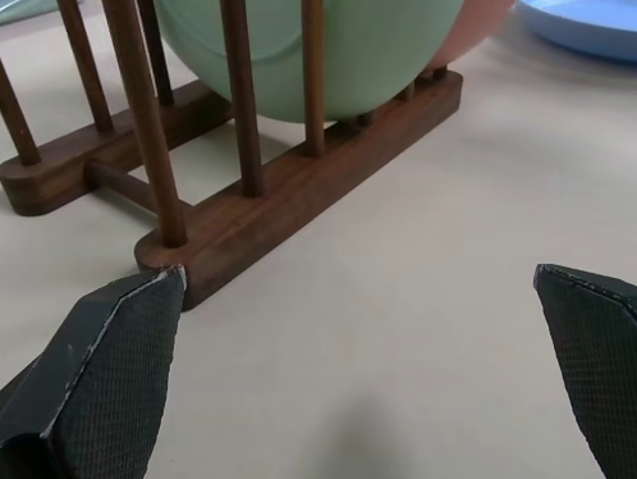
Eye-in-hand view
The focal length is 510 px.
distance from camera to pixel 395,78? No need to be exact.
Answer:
20 cm
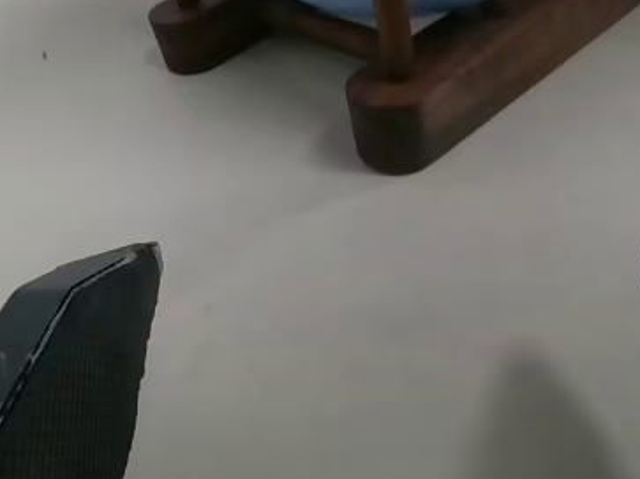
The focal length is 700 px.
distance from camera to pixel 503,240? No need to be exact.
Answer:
14 cm
